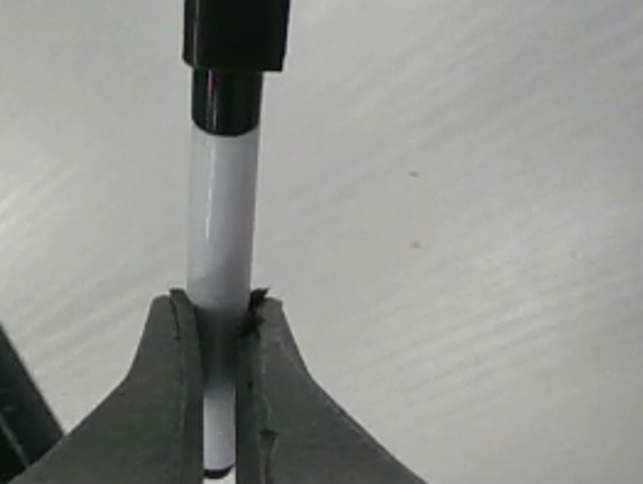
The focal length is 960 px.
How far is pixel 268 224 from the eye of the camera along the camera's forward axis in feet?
0.957

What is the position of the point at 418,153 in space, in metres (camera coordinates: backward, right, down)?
(-0.266, 0.026, -0.025)

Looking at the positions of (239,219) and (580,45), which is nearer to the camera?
(239,219)

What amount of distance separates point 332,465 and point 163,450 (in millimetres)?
15

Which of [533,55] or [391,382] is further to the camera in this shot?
[391,382]

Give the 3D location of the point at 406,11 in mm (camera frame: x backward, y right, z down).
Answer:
(-257, 22, -62)

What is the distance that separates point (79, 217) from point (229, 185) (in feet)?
0.675

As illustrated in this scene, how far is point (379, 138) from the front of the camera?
27.0 cm

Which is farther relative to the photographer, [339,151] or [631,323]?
[339,151]

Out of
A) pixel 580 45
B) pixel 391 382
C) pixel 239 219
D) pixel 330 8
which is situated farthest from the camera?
pixel 391 382

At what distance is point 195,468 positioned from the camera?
0.087m

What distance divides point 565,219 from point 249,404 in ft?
0.567

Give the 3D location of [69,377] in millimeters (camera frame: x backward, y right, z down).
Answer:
(-343, -91, 49)

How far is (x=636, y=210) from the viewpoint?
24.7 centimetres

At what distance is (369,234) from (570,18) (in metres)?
0.081

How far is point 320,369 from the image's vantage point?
0.977 ft

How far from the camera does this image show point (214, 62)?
0.379ft

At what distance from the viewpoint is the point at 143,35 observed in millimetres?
292

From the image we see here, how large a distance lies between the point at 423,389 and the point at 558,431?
39 mm

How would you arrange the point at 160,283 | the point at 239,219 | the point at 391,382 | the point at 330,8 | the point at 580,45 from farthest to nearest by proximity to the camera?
the point at 160,283 > the point at 391,382 > the point at 330,8 > the point at 580,45 > the point at 239,219

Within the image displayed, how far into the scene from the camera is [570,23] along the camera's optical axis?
241mm

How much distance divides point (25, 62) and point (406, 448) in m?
0.175

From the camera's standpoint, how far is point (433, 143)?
10.40 inches
